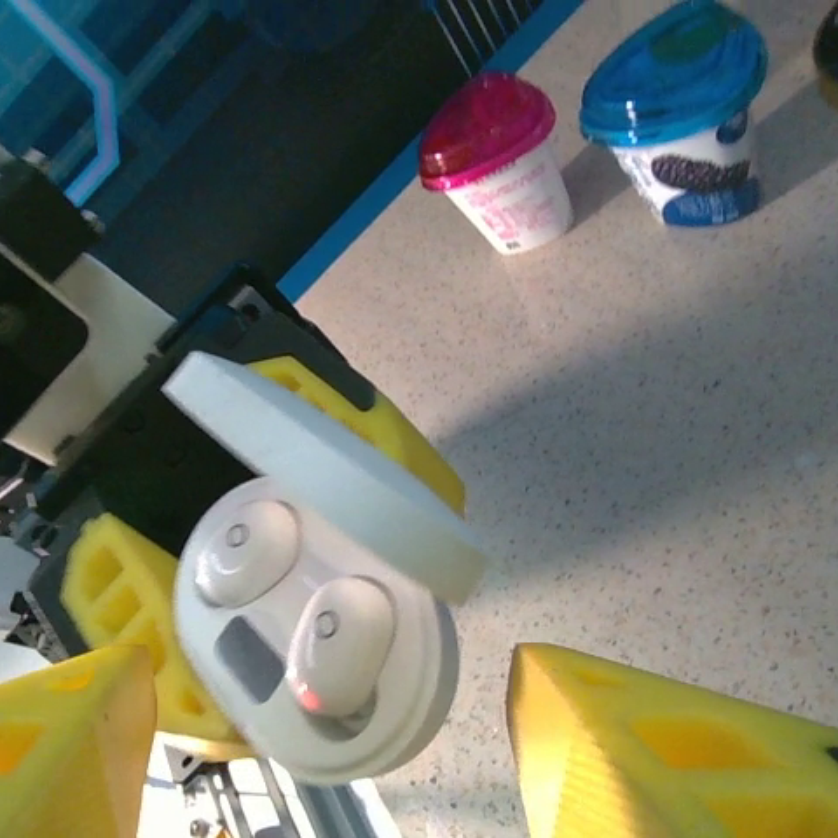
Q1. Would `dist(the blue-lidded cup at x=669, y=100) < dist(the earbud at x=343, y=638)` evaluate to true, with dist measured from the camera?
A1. no

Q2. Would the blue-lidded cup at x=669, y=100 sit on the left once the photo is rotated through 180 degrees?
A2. yes

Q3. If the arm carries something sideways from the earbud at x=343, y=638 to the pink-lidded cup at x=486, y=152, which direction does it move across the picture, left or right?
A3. right

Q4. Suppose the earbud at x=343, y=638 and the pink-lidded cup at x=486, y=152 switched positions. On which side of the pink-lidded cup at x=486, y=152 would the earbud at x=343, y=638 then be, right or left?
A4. right

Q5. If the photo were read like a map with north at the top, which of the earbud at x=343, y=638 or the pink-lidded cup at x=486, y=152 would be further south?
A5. the earbud

